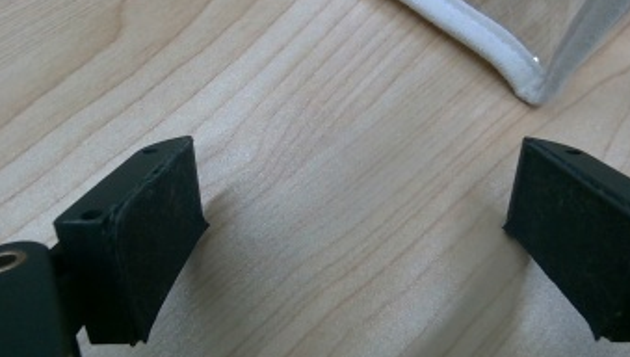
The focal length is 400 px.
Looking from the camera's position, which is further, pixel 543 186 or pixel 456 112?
pixel 456 112

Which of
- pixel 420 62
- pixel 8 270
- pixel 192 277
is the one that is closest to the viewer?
pixel 8 270

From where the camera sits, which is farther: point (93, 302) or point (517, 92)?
point (517, 92)

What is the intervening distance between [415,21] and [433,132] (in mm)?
43

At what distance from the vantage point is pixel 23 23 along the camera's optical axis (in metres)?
0.14

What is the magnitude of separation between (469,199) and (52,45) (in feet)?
0.46

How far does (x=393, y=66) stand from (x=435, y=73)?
1.4 centimetres

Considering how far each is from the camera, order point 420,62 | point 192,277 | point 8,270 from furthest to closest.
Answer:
1. point 420,62
2. point 192,277
3. point 8,270

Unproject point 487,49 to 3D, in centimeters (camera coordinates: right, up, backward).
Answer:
(5.3, 4.0, -12.1)

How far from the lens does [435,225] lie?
108 mm

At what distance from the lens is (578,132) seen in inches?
4.64

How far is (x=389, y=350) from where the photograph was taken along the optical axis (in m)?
0.10

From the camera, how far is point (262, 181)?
114 mm

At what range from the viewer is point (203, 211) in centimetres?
11.1

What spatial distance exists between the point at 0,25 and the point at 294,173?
0.368 ft

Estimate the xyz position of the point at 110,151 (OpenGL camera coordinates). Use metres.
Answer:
(-0.059, 0.008, -0.118)

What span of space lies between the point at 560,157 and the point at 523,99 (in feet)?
0.16

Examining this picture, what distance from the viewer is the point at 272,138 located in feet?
0.39

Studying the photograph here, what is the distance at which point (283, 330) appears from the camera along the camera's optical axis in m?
0.10

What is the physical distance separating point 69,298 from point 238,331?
0.04m

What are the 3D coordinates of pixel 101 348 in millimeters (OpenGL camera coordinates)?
(-51, -41, -98)

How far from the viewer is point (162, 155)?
88mm

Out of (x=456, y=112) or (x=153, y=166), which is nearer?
(x=153, y=166)
